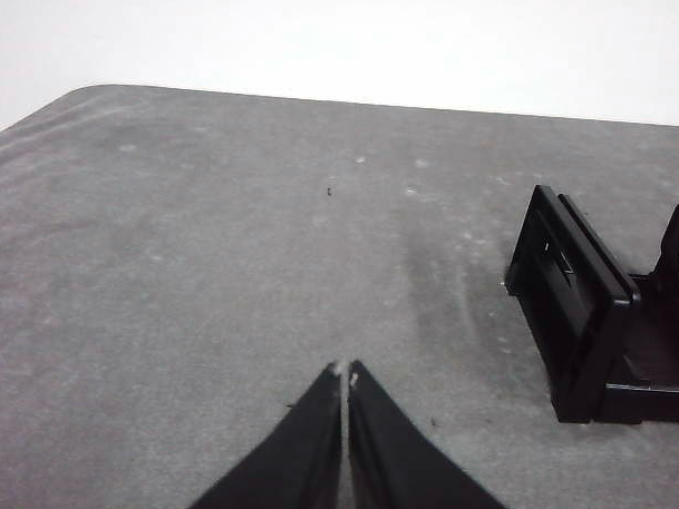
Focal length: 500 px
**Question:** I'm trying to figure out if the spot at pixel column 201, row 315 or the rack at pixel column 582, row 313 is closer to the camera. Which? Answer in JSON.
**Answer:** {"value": "rack at pixel column 582, row 313"}

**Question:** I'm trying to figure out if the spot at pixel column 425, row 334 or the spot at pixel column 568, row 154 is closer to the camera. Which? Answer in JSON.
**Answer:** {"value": "spot at pixel column 425, row 334"}

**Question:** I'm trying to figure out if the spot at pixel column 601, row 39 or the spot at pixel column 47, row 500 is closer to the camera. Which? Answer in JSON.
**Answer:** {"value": "spot at pixel column 47, row 500"}

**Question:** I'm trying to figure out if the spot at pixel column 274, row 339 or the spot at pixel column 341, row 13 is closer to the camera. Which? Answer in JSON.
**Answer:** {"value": "spot at pixel column 274, row 339"}

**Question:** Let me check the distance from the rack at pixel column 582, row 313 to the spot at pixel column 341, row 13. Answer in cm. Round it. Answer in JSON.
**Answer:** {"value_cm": 52}

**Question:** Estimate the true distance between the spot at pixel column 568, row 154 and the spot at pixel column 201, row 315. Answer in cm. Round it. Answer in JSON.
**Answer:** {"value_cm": 47}

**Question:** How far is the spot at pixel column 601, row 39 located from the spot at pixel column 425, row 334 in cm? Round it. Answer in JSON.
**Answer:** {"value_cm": 53}

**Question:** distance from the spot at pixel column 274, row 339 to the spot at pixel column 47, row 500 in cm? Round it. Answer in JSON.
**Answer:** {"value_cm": 13}

